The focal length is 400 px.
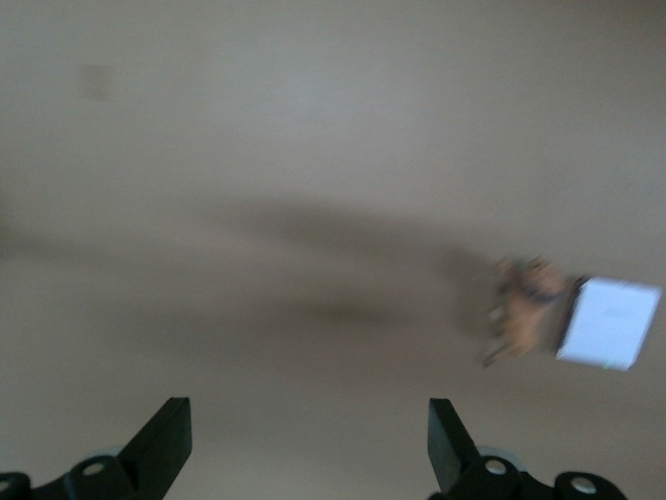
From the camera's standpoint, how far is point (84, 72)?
13.98 inches

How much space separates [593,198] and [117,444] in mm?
564

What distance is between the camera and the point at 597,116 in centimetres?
36.0

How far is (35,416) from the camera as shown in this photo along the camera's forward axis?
443mm

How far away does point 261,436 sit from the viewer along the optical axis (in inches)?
17.63

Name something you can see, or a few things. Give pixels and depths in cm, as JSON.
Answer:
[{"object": "phone", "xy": [608, 323], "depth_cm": 40.7}, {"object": "lion statue", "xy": [524, 308], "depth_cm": 38.5}]

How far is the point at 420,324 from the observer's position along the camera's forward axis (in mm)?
413

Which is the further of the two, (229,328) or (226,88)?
(229,328)

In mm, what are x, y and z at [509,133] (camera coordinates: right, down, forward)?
(158, -110, 365)

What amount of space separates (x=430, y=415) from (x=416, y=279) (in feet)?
0.864

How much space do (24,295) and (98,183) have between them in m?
0.145

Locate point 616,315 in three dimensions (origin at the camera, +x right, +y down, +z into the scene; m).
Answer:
(0.283, 0.061, 0.404)

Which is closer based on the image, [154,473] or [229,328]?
[154,473]

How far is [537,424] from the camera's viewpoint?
1.447 feet

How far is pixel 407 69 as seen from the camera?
0.353m

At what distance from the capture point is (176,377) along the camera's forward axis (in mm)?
430

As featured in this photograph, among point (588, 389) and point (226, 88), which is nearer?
point (226, 88)

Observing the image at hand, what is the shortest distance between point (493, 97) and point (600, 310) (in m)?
0.238
